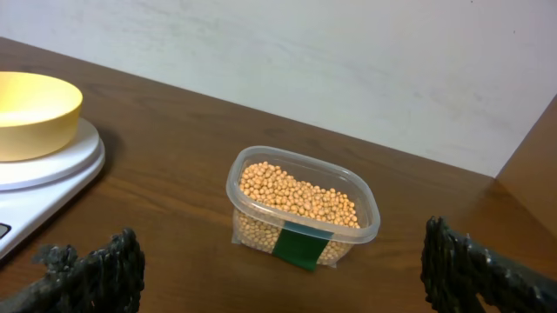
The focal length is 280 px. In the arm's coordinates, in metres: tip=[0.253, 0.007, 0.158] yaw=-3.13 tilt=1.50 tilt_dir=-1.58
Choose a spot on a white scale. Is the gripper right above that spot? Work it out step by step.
White scale: at (43, 181)
Spot straight below the gripper: below the image
Error right in the image ≈ -0.191 m
Error up in the image ≈ 0.150 m
Image right, in the arm's axes = (cos(yaw), sin(yaw)) = (cos(-3.13), sin(-3.13)) = (-1.000, -0.012)
Image up, in the arm's axes = (-sin(yaw), cos(yaw)) = (0.012, -1.000)
Move = error right × image right + error up × image up = -0.191 × (-1.000, -0.012) + 0.150 × (0.012, -1.000) = (0.193, -0.148) m
New position = tip + move = (0.253, 0.007) + (0.193, -0.148) = (0.446, -0.141) m
Length of the move = √(0.193² + (-0.148)²) = 0.243 m
Lined up (within 0.02 m)? 0.243 ≥ 0.02, so no
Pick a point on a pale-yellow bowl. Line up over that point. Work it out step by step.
Pale-yellow bowl: at (41, 99)
Spot straight below the gripper: below the image
Error right in the image ≈ -0.251 m
Error up in the image ≈ 0.239 m
Image right, in the arm's axes = (cos(yaw), sin(yaw)) = (cos(-3.13), sin(-3.13)) = (-1.000, -0.012)
Image up, in the arm's axes = (-sin(yaw), cos(yaw)) = (0.012, -1.000)
Move = error right × image right + error up × image up = -0.251 × (-1.000, -0.012) + 0.239 × (0.012, -1.000) = (0.254, -0.236) m
New position = tip + move = (0.253, 0.007) + (0.254, -0.236) = (0.507, -0.229) m
Length of the move = √(0.254² + (-0.236)²) = 0.347 m
Lined up already (within 0.02 m)? 0.347 ≥ 0.02, so no
